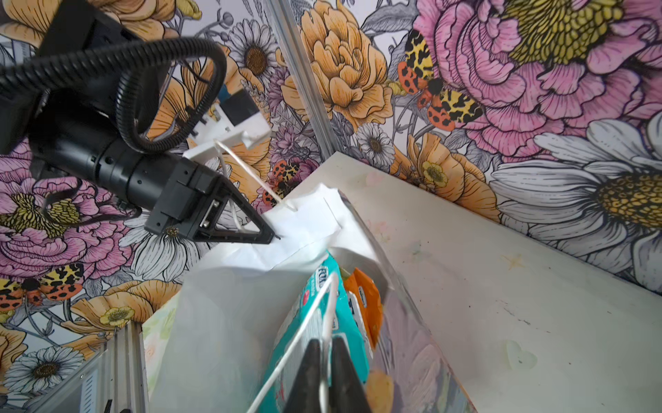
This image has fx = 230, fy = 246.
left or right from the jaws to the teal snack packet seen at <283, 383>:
Left
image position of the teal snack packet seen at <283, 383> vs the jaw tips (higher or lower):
Lower
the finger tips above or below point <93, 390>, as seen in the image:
Above
